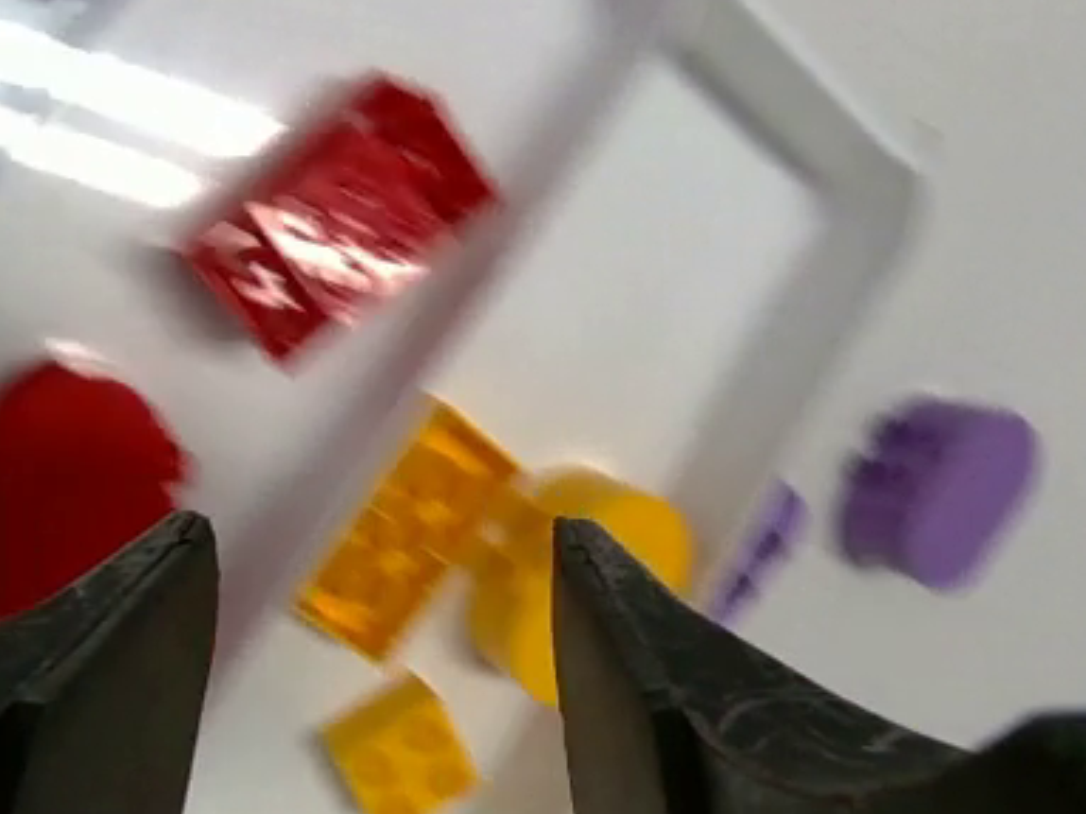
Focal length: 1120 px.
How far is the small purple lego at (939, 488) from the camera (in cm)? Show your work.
True size ~ 5.7 cm
Edges: (910, 577), (967, 405)
Size in the image = sqrt((967 - 910)**2 + (577 - 405)**2) = 181 px
Distance = focal length * true size / size in the image = 1120 * 5.7 / 181 = 35.3 cm
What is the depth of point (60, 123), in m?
0.25
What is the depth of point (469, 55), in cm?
28.7
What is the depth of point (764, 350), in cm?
33.4
